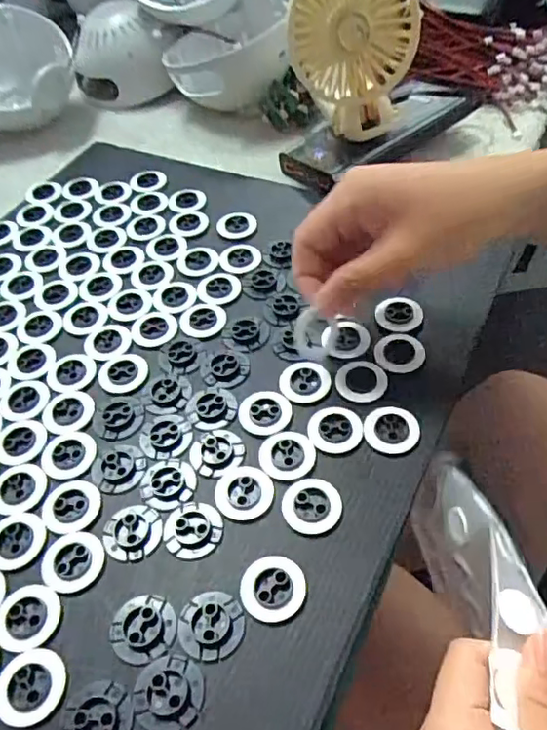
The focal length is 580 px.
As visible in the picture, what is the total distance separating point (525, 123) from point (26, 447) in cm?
47.8

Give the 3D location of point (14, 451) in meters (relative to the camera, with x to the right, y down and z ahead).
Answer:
(-0.136, 0.046, 0.309)

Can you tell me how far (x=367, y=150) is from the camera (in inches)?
17.78

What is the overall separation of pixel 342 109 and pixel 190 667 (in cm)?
36.8

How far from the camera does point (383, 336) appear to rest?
34.7cm

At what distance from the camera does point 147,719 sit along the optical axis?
0.224m

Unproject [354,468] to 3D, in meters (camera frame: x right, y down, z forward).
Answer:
(0.041, 0.052, 0.291)

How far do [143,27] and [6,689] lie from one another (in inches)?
20.14

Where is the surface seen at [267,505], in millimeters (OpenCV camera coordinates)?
(-3, 68, 280)

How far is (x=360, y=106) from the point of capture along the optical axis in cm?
42.1

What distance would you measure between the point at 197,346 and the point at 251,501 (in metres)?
0.109

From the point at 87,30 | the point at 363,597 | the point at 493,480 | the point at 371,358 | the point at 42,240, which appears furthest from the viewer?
the point at 493,480

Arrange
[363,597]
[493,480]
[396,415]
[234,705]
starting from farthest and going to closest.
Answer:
[493,480] > [396,415] > [363,597] > [234,705]

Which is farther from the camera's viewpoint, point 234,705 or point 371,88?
point 371,88

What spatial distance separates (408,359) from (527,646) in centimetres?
16.0

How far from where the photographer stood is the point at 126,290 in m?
0.385

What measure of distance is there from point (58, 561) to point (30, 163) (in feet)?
1.181

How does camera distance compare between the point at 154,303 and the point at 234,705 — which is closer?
the point at 234,705

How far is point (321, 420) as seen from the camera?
1.004 feet

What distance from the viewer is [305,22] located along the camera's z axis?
407 mm

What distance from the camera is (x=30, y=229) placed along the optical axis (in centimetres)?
43.4

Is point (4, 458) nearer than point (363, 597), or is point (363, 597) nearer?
point (363, 597)

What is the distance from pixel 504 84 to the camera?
20.77 inches
